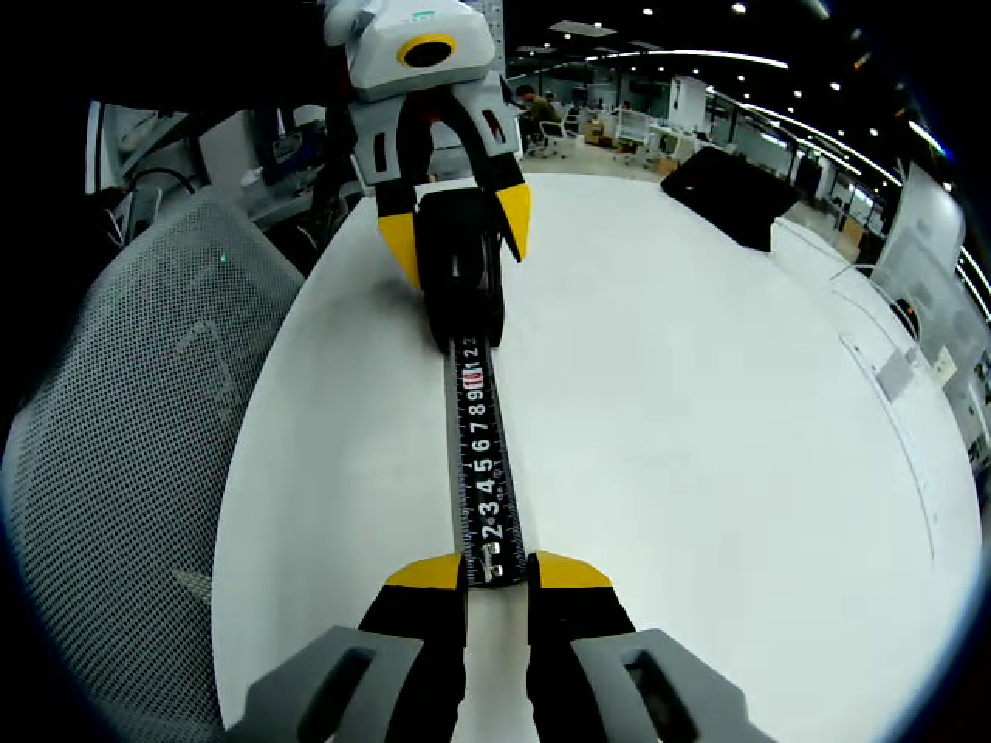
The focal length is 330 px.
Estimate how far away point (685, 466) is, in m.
0.138
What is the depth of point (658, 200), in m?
0.401
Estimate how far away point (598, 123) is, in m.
2.816
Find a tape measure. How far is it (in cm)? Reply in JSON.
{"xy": [493, 550], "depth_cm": 11.7}
